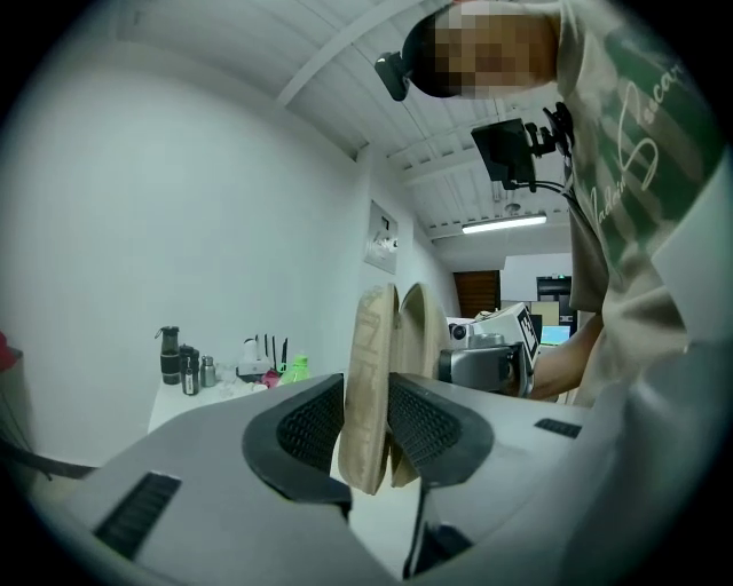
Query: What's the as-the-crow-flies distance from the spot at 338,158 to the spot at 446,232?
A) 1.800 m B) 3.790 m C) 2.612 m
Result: C
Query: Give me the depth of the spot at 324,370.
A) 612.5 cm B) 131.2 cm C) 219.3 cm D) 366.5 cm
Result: B
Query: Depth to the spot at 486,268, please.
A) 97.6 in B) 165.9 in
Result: B
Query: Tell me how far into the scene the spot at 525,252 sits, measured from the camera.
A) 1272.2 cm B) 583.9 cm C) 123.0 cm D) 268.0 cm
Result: D
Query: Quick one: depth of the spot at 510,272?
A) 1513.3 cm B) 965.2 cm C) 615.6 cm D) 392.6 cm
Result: D
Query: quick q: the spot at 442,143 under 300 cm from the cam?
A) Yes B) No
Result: A
